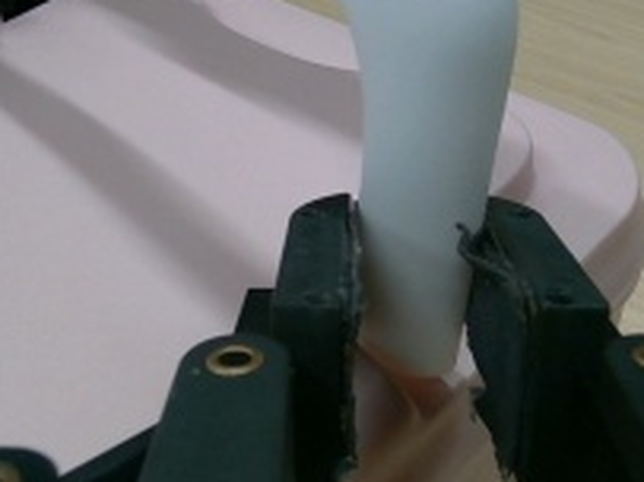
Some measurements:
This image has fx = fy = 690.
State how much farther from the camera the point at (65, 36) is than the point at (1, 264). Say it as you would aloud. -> seven centimetres
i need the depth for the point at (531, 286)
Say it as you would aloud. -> seven centimetres
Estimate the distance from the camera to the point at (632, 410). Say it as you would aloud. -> six centimetres
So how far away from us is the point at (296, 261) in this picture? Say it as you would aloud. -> eight centimetres
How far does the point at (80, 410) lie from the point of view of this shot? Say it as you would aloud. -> ten centimetres
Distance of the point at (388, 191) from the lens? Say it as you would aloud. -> nine centimetres
